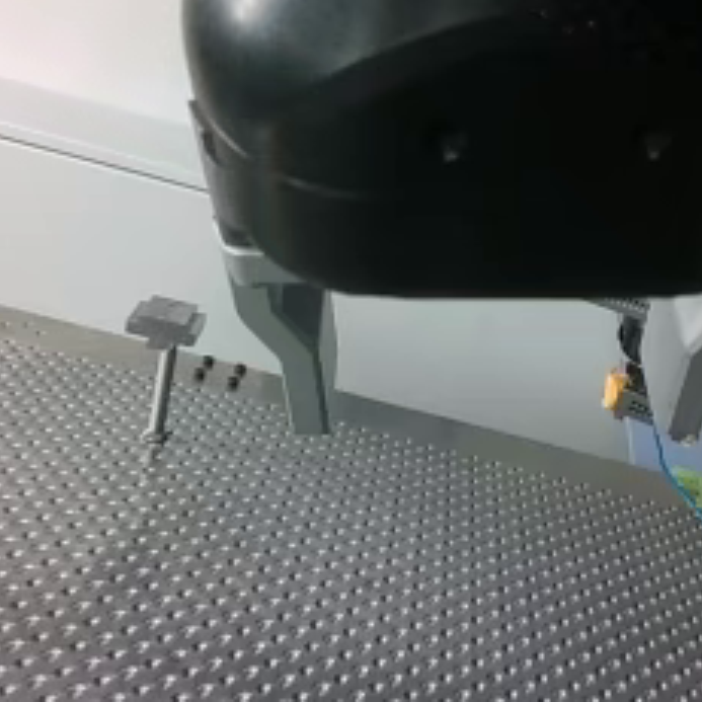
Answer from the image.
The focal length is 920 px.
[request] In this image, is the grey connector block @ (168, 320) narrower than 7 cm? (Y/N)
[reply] Y.
